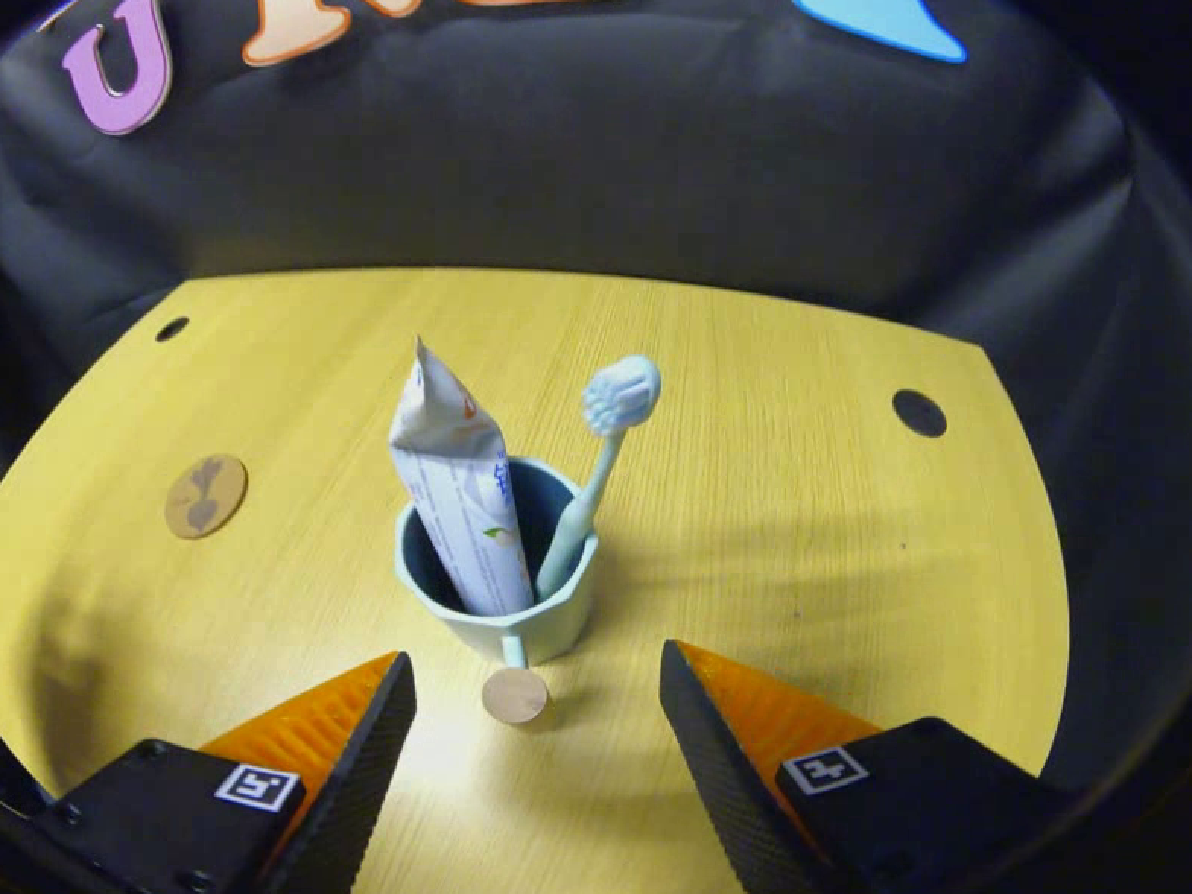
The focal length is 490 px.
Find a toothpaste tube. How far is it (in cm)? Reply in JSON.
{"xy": [447, 441], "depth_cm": 16.6}
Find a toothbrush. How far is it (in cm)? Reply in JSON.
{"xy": [624, 391], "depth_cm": 10.8}
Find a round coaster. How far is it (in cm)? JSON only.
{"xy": [204, 494], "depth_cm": 32.0}
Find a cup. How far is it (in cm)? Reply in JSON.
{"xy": [522, 639], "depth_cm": 16.2}
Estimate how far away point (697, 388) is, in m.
0.345
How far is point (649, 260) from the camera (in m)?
0.437
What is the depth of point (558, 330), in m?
0.407
